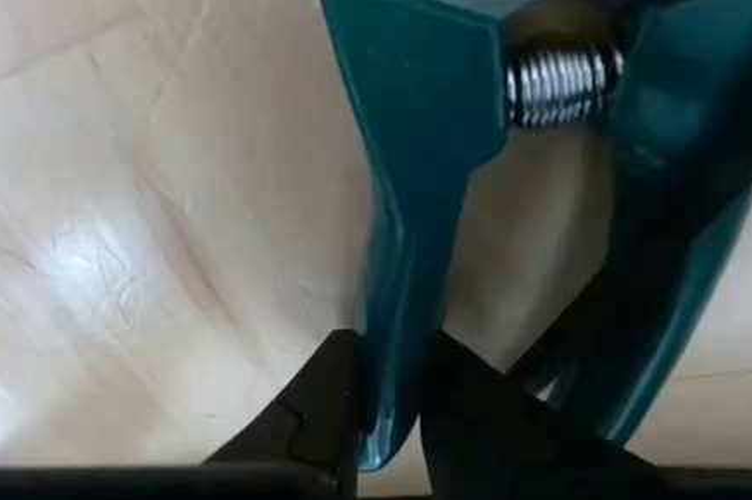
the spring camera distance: 7 cm
